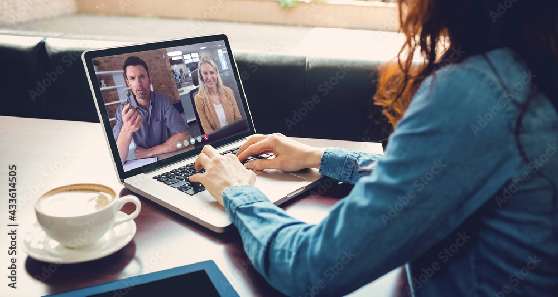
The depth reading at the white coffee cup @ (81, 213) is 0.642 metres.
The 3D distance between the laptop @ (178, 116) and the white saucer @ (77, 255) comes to 0.363 metres.
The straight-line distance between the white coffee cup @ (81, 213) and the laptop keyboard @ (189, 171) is 0.267 metres.
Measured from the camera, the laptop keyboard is 0.886 metres away.
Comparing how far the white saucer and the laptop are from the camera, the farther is the laptop.
